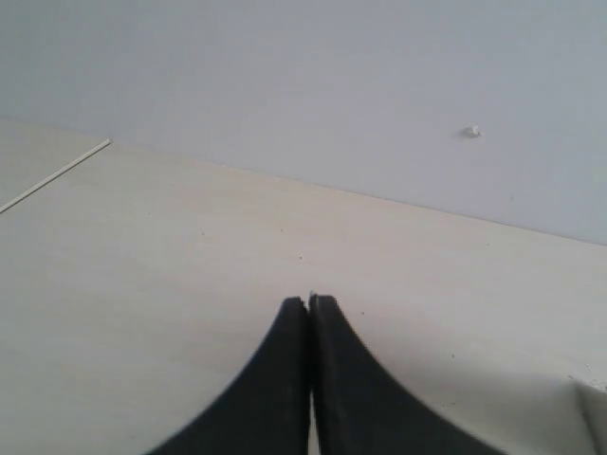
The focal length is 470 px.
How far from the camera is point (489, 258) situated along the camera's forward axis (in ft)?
1.950

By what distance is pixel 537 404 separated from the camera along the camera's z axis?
38.8cm

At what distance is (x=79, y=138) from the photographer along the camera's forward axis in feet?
2.342

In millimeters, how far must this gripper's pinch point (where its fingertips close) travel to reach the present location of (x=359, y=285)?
383

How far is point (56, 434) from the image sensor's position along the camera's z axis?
0.299 metres

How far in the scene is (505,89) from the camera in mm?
599

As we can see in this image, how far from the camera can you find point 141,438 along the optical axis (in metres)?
0.306

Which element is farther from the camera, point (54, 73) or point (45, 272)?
point (54, 73)

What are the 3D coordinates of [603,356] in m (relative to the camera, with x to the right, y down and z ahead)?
(0.292, 0.146, 0.456)

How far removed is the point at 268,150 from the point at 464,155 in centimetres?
27.7

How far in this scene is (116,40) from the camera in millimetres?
636

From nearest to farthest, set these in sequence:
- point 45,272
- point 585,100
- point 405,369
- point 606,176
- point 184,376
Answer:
point 184,376 → point 405,369 → point 45,272 → point 585,100 → point 606,176

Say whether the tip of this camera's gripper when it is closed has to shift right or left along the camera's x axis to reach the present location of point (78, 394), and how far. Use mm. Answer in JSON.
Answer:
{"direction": "left", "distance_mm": 156}

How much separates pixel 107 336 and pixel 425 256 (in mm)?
365

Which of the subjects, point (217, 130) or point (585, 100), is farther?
point (217, 130)

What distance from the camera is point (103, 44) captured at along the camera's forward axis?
64.2 centimetres

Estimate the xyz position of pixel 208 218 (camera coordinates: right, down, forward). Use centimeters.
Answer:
(-11.4, 1.5, 56.6)

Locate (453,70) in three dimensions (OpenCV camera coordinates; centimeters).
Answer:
(19.3, -17.2, 59.6)

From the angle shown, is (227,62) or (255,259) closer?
(255,259)

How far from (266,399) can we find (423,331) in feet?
1.318

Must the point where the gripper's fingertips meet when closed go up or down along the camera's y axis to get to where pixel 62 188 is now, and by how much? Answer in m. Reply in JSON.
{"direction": "up", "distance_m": 0.054}

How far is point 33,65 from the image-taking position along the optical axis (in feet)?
2.211

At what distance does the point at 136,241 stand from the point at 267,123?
262 millimetres

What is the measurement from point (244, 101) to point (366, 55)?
7.05 inches

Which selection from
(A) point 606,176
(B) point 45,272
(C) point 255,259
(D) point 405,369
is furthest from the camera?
(A) point 606,176

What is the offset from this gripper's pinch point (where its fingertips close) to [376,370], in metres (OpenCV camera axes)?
(0.011, -0.003, -0.038)

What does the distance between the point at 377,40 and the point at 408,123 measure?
0.119 m
